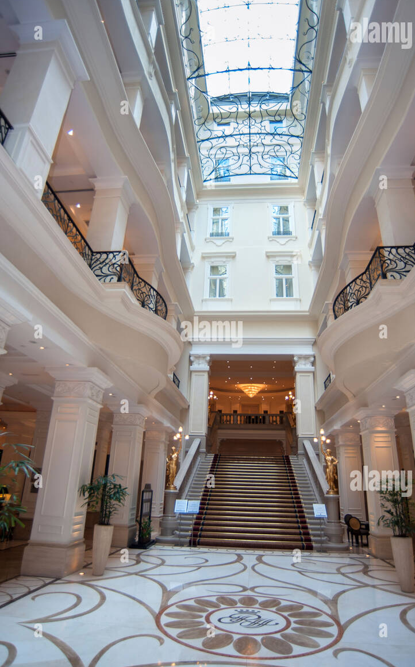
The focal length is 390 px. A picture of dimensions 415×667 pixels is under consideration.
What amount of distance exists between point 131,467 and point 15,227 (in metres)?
6.59

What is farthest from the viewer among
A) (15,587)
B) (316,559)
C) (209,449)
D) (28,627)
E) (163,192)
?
(209,449)

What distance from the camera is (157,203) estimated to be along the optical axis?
977 cm

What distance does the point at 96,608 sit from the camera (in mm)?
4468

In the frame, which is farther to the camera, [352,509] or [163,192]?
[352,509]

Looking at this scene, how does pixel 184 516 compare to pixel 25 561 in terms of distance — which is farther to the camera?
pixel 184 516

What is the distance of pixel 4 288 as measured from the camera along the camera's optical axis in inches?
174

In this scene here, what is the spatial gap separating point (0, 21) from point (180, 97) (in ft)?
27.7

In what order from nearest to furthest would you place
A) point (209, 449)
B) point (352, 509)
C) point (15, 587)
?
point (15, 587), point (352, 509), point (209, 449)

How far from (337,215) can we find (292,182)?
10.6m

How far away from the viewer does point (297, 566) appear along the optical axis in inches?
281

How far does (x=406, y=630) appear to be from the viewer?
4.00 metres

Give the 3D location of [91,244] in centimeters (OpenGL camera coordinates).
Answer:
(-216, 164, -733)

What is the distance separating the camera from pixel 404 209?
6.98m

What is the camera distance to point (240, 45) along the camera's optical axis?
13938 millimetres

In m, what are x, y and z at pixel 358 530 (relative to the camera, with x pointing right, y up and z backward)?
(3.86, -5.02, -9.47)

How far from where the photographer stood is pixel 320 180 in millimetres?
13825

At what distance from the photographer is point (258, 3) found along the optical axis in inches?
499

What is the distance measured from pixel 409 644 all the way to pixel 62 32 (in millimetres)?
8146

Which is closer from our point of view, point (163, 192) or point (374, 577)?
point (374, 577)

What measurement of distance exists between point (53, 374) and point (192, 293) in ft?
36.4

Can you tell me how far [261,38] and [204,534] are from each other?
15.7 m

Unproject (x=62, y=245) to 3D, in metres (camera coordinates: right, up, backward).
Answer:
(-1.93, 1.16, -5.28)
